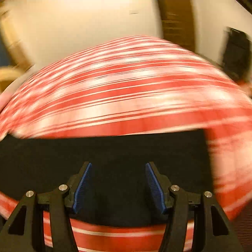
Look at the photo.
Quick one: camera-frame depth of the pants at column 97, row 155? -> 198 mm
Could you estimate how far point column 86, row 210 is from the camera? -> 133 mm
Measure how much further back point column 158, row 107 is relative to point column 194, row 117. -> 34 mm
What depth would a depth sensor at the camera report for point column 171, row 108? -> 239 mm
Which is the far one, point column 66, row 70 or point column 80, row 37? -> point column 80, row 37
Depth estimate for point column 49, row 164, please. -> 200 mm
